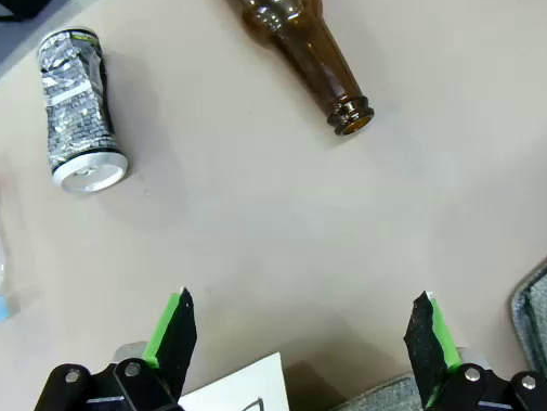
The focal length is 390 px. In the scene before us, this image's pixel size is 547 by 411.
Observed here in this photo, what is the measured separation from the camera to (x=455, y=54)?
0.858 feet

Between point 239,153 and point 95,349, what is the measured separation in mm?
159

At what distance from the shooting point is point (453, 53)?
26.2 cm

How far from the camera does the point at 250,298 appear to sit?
23.3 cm

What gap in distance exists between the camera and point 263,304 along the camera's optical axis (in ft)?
0.763

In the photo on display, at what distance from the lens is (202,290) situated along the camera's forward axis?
23.3 centimetres

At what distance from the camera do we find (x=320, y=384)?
0.732ft

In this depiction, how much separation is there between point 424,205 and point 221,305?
0.143 meters

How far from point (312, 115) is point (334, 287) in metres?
0.111

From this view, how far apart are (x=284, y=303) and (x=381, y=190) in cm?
9.4

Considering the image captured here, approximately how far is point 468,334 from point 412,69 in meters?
0.186

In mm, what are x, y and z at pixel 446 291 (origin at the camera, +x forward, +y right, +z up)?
(232, 112, -55)

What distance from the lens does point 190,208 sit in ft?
0.791

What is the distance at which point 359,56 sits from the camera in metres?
0.260

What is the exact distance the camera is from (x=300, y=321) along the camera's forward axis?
231 millimetres

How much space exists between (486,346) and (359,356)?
9.0 cm

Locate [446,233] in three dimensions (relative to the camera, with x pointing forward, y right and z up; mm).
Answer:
(240, 113, -18)

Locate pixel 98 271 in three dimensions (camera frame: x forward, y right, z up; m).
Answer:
(0.234, -0.113, -0.042)
